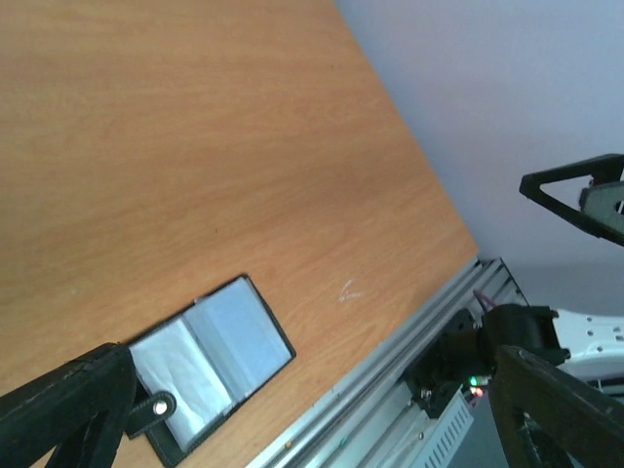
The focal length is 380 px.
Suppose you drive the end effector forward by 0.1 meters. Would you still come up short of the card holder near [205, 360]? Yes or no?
Yes
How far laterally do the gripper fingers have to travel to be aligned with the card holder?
Left 0.096 meters
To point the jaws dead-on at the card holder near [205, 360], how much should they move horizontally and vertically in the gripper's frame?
Left 0.096 meters, down 0.179 meters
